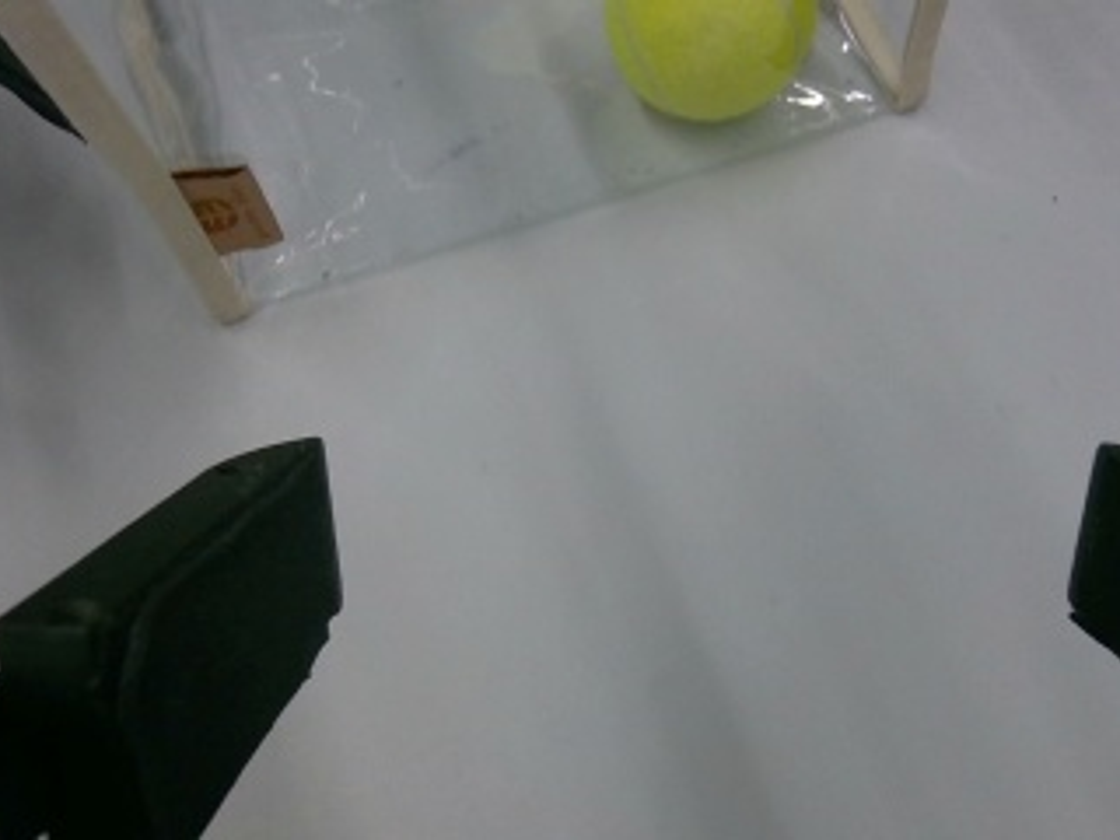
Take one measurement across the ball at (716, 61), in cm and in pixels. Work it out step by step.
Real size: about 5.8 cm
Endpoints: (617, 61), (803, 61)
Apparent size = 803 - 617 = 186 px
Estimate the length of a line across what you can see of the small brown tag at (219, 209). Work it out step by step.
Real size: about 1.8 cm
Endpoints: (197, 222), (256, 190)
Apparent size = sqrt((256 - 197)^2 + (222 - 190)^2) = 67 px
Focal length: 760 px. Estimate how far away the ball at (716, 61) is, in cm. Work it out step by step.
Depth = focal length * real size / apparent size = 760 * 5.8 / 186 = 23.7 cm
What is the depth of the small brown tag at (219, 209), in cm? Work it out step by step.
Depth = focal length * real size / apparent size = 760 * 1.8 / 67 = 20.4 cm
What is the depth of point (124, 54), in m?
0.27
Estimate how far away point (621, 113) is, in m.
0.27
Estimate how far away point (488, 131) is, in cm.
26.2
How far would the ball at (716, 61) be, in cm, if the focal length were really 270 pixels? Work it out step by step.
Depth = focal length * real size / apparent size = 270 * 5.8 / 186 = 8.4 cm
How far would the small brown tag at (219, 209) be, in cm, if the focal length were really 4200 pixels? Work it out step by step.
Depth = focal length * real size / apparent size = 4200 * 1.8 / 67 = 112.8 cm
